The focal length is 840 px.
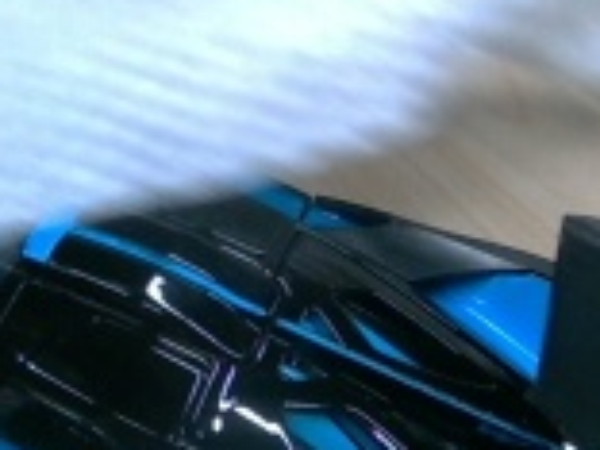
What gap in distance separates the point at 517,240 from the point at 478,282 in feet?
0.151

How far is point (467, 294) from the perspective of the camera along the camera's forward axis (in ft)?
0.373

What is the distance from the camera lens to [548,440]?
0.096 meters

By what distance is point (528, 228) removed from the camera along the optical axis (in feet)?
0.527

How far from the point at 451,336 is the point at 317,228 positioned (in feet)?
0.073

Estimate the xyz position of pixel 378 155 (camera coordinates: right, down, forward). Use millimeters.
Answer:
(14, -13, 166)

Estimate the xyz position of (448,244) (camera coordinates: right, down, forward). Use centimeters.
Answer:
(2.0, 0.3, 11.9)

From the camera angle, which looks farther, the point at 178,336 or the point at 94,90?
the point at 94,90

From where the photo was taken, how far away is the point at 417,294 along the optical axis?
0.366 feet

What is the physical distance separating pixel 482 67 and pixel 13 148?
0.365 ft

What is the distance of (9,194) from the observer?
0.113 meters

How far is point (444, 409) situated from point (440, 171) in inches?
2.92

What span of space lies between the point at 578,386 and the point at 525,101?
10.5cm

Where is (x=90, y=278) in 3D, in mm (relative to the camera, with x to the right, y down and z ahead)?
(-25, 6, 97)

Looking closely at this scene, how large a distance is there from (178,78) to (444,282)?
46 millimetres

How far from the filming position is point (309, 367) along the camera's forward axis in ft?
0.319

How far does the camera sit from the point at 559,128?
7.06 inches

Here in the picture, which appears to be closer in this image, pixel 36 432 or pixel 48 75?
pixel 36 432

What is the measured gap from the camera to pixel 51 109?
0.115 meters

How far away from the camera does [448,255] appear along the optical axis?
118 mm
